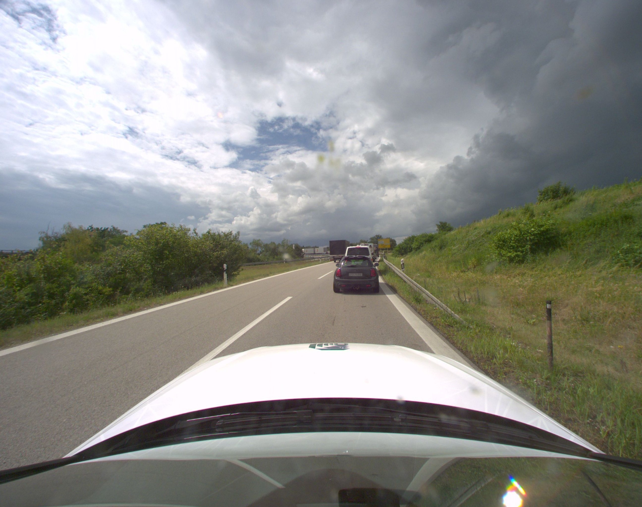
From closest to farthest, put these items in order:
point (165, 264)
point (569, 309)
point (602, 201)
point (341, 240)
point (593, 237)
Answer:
point (569, 309), point (593, 237), point (165, 264), point (602, 201), point (341, 240)

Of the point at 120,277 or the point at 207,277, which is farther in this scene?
the point at 207,277

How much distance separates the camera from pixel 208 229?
65.9ft

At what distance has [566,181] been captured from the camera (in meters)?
34.6

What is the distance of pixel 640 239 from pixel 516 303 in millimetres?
7310

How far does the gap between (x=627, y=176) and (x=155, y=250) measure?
3203 cm

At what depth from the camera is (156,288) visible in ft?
44.5

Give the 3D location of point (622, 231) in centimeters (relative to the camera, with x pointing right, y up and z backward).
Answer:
(1228, 83, -995)

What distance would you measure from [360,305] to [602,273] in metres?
8.76

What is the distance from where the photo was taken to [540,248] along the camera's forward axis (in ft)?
39.9

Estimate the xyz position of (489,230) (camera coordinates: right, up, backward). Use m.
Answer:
(13.30, 1.76, -19.52)

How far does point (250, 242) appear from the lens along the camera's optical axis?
251 ft

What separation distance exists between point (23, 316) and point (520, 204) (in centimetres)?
3571

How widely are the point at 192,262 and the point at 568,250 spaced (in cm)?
2094

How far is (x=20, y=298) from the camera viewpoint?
31.1 feet

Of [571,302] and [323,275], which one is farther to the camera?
[323,275]

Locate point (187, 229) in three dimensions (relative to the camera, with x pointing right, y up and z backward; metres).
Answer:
(-10.40, 1.67, -18.16)

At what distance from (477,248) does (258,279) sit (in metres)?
14.5

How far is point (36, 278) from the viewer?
9.93 m

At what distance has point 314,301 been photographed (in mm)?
7574

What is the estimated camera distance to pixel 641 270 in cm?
768

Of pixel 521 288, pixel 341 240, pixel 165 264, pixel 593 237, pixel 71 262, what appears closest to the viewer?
pixel 521 288

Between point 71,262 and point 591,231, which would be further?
point 71,262
